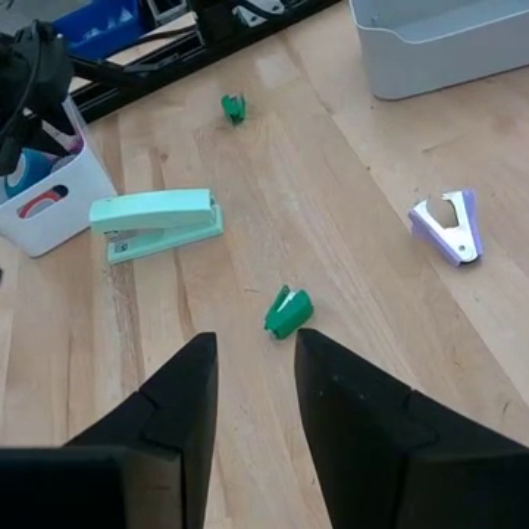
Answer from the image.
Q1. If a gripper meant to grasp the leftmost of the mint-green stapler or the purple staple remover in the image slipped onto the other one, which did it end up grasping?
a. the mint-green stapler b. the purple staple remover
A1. b

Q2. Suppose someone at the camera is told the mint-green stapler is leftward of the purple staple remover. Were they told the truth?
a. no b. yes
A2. b

